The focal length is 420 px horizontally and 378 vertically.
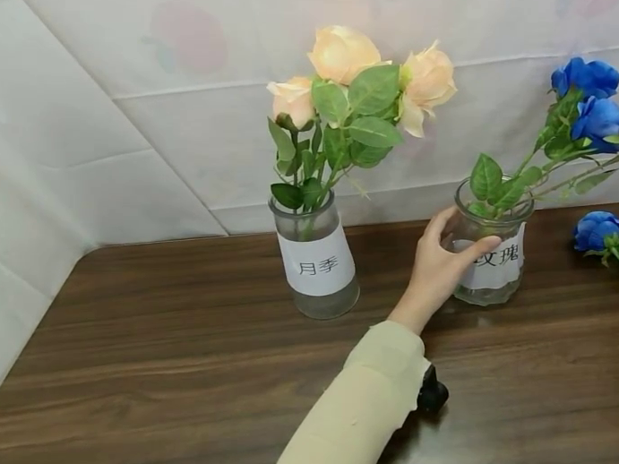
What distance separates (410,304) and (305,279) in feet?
0.43

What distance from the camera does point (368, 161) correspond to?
44.3 centimetres

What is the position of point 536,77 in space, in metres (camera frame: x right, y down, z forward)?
(0.274, -0.211, 0.457)

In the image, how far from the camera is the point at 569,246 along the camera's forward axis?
1.883 ft

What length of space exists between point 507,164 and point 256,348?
1.429 ft

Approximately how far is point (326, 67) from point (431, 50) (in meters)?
0.10

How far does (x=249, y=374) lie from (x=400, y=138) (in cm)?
35.0

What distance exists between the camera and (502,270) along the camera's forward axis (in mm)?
473

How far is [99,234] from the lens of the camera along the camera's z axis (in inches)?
29.37

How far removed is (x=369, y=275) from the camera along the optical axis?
0.62m

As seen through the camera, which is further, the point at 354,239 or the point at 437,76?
the point at 354,239

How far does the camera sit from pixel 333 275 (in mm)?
513

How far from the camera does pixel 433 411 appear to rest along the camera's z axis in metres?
0.43

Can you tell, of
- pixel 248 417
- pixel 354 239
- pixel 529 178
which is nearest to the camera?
pixel 529 178

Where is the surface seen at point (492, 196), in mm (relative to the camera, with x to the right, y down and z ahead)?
(204, -43, 447)

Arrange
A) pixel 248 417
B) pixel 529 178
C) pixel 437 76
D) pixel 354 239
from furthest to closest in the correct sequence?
pixel 354 239
pixel 248 417
pixel 529 178
pixel 437 76

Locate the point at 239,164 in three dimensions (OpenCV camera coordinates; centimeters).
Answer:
(-9.1, -10.1, 60.8)

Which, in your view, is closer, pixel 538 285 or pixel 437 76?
pixel 437 76

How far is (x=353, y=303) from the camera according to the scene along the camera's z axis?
1.920 ft

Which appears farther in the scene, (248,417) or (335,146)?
(248,417)

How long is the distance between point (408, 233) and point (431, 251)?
8.09 inches

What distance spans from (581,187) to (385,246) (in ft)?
1.08

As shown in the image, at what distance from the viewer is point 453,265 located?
44.8cm
